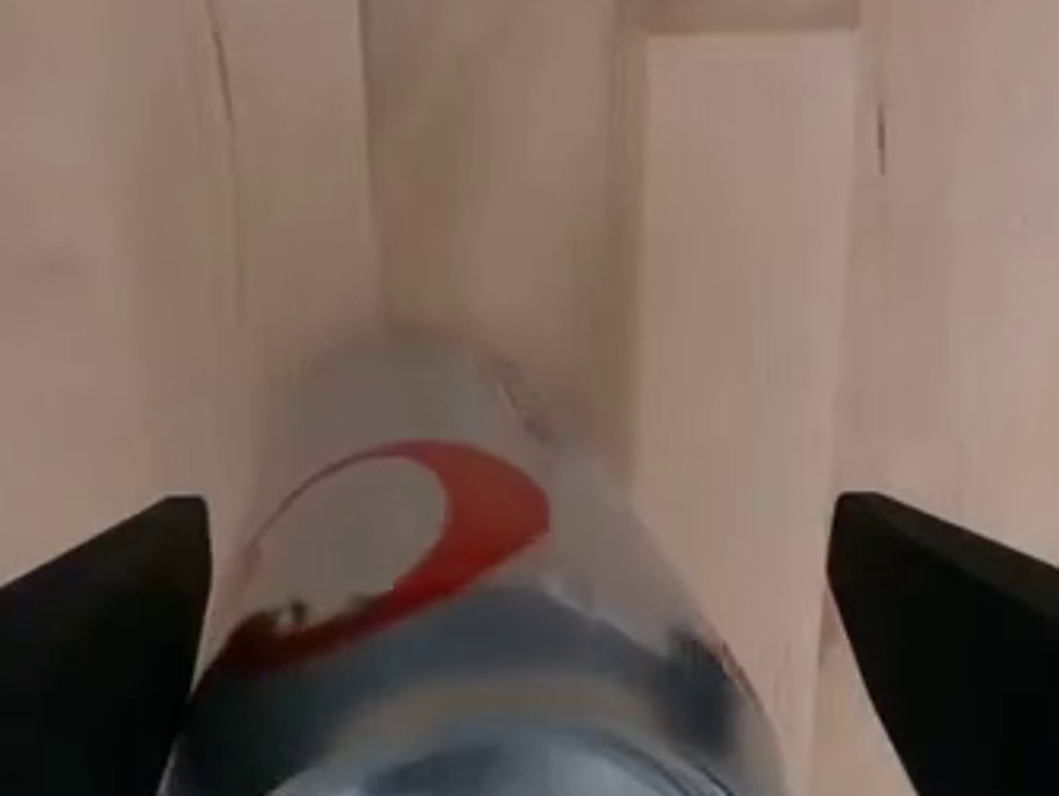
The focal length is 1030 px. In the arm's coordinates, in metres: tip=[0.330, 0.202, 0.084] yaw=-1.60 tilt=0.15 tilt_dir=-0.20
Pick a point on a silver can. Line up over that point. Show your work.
Silver can: at (477, 746)
Spot straight below the gripper: (538, 527)
Error right in the image ≈ -0.008 m
Error up in the image ≈ -0.005 m
Image right, in the arm's axes = (cos(yaw), sin(yaw)) = (cos(-1.60), sin(-1.60)) = (-0.029, -1.000)
Image up, in the arm's axes = (-sin(yaw), cos(yaw)) = (1.000, -0.029)
Move = error right · image right + error up · image up = -0.008 · (-0.029, -1.000) + (-0.005) · (1.000, -0.029) = (-0.005, 0.008) m
Goal = tip + move = (0.330, 0.202) + (-0.005, 0.008) = (0.325, 0.210) m
Length of the move = √((-0.005)² + 0.008²) = 0.009 m
Already lined up (within 0.02 m)? 0.009 < 0.02, so yes
